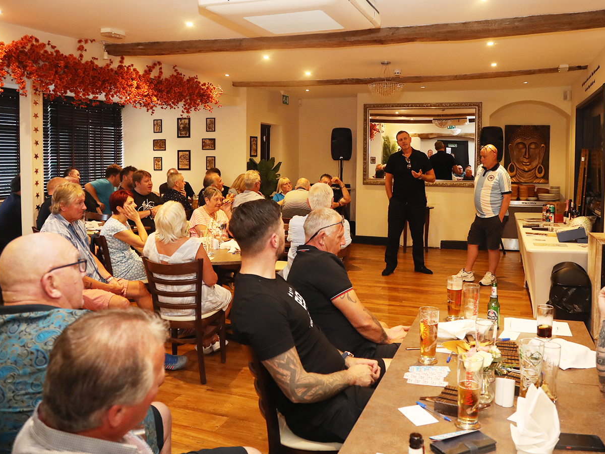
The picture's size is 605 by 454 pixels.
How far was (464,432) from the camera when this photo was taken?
159 cm

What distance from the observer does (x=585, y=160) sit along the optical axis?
829cm

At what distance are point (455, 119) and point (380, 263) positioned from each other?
3.59m

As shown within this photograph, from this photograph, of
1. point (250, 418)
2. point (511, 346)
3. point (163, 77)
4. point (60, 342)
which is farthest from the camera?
point (163, 77)

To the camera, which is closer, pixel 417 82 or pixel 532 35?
pixel 532 35

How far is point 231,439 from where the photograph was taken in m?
3.25

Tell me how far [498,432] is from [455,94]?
9.73 m

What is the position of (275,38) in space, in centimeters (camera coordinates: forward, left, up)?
(657, 32, 228)

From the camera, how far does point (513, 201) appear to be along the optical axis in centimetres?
1017

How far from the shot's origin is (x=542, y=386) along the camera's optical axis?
1845 mm

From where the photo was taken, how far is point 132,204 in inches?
198

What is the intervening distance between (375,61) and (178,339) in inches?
209

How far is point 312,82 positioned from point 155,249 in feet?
21.1

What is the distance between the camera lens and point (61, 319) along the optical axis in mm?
1799

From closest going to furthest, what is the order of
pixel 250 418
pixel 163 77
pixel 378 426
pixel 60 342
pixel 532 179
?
1. pixel 60 342
2. pixel 378 426
3. pixel 250 418
4. pixel 163 77
5. pixel 532 179

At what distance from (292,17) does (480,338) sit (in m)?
3.47

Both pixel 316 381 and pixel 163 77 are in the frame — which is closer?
pixel 316 381

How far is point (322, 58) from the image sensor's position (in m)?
7.78

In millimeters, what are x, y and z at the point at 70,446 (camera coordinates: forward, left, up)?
(1250, 526, -499)

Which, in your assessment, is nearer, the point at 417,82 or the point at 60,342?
the point at 60,342

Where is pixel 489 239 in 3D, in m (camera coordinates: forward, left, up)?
(7.10, -2.48, -0.17)

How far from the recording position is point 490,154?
6.96 m

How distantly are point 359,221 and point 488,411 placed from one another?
946 centimetres
